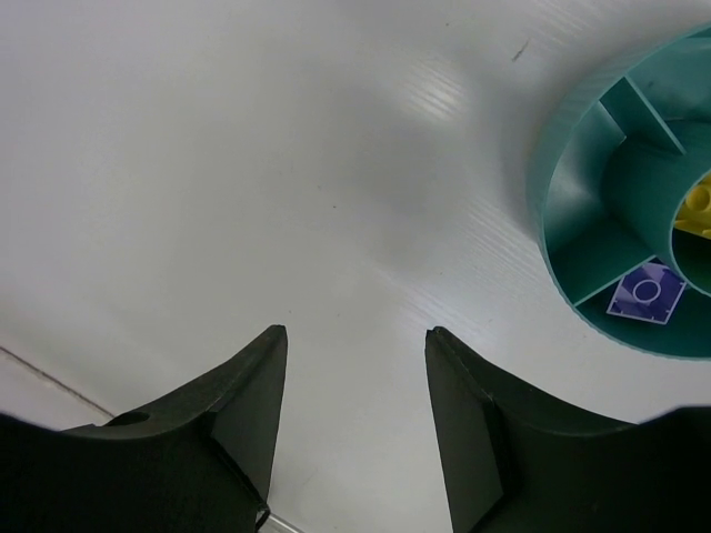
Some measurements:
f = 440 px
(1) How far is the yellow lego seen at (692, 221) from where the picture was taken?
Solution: Somewhere near 7.5 in.
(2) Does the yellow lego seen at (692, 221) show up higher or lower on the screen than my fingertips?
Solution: The yellow lego seen at (692, 221) is higher in the photo.
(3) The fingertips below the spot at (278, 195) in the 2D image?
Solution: Yes.
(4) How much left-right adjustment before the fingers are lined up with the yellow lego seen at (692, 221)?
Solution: Looks like 5.9 in right.
